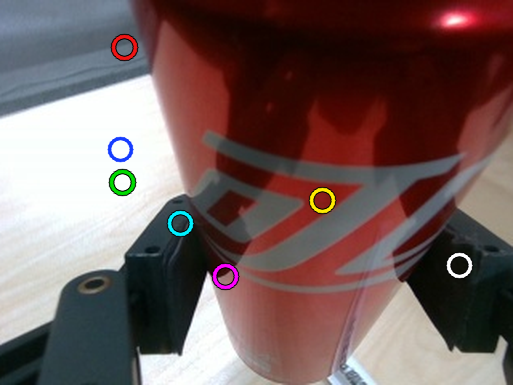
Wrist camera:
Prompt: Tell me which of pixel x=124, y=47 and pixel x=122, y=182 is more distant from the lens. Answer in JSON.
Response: {"value": "pixel x=124, y=47"}

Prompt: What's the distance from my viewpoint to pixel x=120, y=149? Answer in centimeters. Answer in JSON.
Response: {"value_cm": 29.6}

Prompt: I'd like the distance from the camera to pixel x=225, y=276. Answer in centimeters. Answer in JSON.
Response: {"value_cm": 7.9}

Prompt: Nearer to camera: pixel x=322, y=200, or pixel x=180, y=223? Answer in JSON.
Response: {"value": "pixel x=322, y=200"}

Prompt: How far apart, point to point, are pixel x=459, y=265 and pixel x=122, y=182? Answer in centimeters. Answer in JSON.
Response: {"value_cm": 25.0}

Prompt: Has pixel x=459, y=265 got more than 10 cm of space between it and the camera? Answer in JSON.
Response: {"value": false}

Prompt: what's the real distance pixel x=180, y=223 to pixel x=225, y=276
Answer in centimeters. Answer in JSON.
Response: {"value_cm": 1.7}

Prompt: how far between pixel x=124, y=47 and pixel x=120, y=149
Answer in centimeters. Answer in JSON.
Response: {"value_cm": 158.5}

